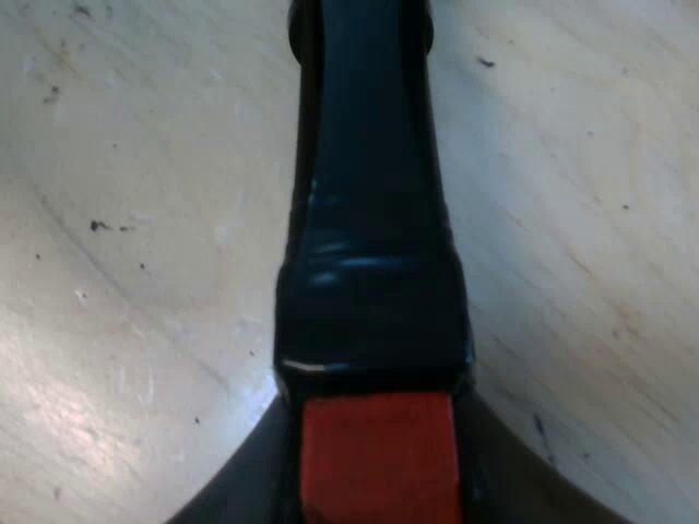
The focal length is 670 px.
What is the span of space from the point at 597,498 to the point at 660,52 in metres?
0.12

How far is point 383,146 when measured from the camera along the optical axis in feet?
0.32

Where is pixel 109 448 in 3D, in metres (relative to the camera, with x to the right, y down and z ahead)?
(-0.057, 0.040, 0.154)

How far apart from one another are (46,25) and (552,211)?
139mm

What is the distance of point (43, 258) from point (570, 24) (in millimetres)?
148

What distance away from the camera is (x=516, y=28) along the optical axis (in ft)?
0.59

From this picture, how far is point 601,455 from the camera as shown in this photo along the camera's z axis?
0.16 metres

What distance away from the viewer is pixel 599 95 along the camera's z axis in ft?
0.58

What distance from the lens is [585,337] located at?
16.2cm

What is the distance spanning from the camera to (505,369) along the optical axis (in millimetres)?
160

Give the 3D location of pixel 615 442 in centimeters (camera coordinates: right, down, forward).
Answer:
(6.0, 3.9, 15.7)

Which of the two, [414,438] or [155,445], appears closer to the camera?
[414,438]

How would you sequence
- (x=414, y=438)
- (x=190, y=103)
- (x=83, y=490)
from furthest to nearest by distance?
(x=190, y=103) → (x=83, y=490) → (x=414, y=438)

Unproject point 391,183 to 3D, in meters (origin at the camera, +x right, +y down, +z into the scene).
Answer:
(0.005, -0.013, 0.096)

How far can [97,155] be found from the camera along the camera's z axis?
0.17m

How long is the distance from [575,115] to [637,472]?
0.294 feet

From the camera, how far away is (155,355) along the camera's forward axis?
0.16 meters

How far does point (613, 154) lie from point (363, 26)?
0.09 m

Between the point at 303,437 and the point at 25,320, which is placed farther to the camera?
the point at 25,320

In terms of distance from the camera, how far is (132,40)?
175mm

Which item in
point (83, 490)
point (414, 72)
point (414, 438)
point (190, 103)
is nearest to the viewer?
point (414, 438)
